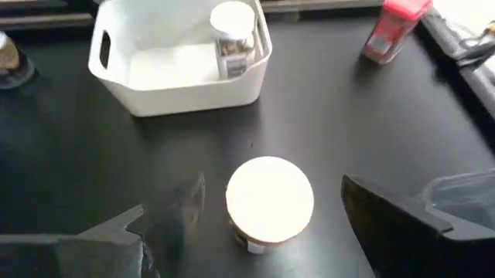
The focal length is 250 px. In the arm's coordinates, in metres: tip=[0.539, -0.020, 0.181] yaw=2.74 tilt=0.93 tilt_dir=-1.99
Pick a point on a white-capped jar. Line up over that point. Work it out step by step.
White-capped jar: at (233, 18)
Where the gripper would land: (264, 220)
Error right in the image ≈ -0.029 m
Error up in the image ≈ 0.218 m
Image right, in the arm's axes = (cos(yaw), sin(yaw)) = (cos(2.74), sin(2.74)) = (-0.920, 0.391)
Image up, in the arm's axes = (-sin(yaw), cos(yaw)) = (-0.391, -0.920)
Move = error right · image right + error up · image up = -0.029 · (-0.920, 0.391) + 0.218 · (-0.391, -0.920) = (-0.059, -0.212) m
New position = tip + move = (0.539, -0.020) + (-0.059, -0.212) = (0.480, -0.232) m
Length of the move = √((-0.059)² + (-0.212)²) = 0.220 m
Lined up before the move (within 0.02 m)? 0.220 ≥ 0.02, so no
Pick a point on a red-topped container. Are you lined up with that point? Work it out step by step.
Red-topped container: at (403, 11)
Where the gripper would land: (264, 220)
Error right in the image ≈ 0.198 m
Error up in the image ≈ 0.287 m
Image right, in the arm's axes = (cos(yaw), sin(yaw)) = (cos(2.74), sin(2.74)) = (-0.920, 0.391)
Image up, in the arm's axes = (-sin(yaw), cos(yaw)) = (-0.391, -0.920)
Move = error right · image right + error up · image up = 0.198 · (-0.920, 0.391) + 0.287 · (-0.391, -0.920) = (-0.294, -0.187) m
New position = tip + move = (0.539, -0.020) + (-0.294, -0.187) = (0.245, -0.207) m
Length of the move = √((-0.294)² + (-0.187)²) = 0.348 m
Lined up (within 0.02 m)? 0.348 ≥ 0.02, so no
